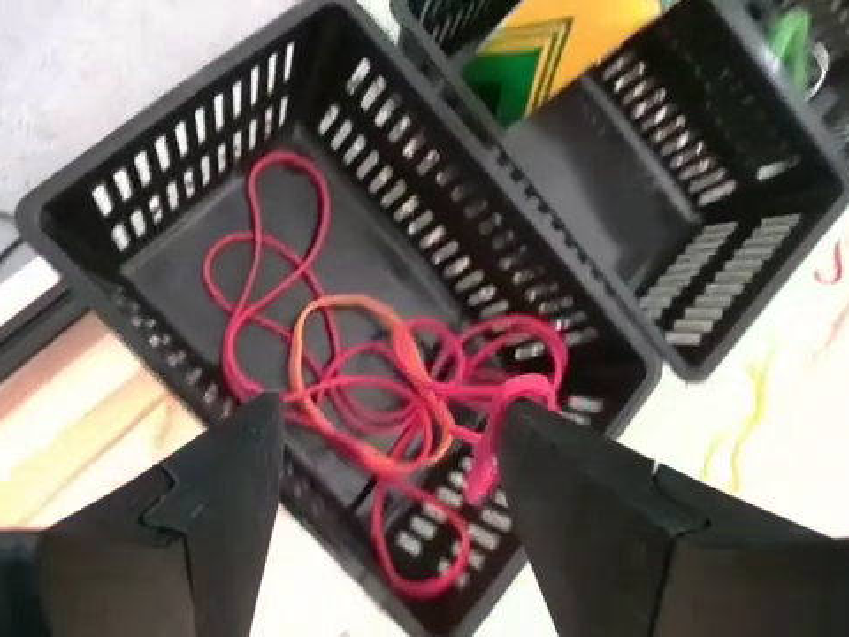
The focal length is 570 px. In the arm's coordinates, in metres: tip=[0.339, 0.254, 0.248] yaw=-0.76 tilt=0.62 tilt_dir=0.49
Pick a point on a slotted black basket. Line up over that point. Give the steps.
Slotted black basket: at (313, 91)
Where the gripper would land: (315, 440)
Offset right in the picture ≈ -0.007 m
Offset up in the picture ≈ 0.113 m
Picture right, in the arm's axes = (cos(yaw), sin(yaw)) = (cos(-0.76), sin(-0.76)) = (0.725, -0.689)
Picture up, in the arm's axes = (-sin(yaw), cos(yaw)) = (0.689, 0.725)
Move = offset right × picture right + offset up × picture up = -0.007 × (0.725, -0.689) + 0.113 × (0.689, 0.725) = (0.073, 0.087) m
Goal = tip + move = (0.339, 0.254) + (0.073, 0.087) = (0.412, 0.341) m
Length of the move = √(0.073² + 0.087²) = 0.114 m
Lined up before moving (within 0.02 m)? 0.114 ≥ 0.02, so no
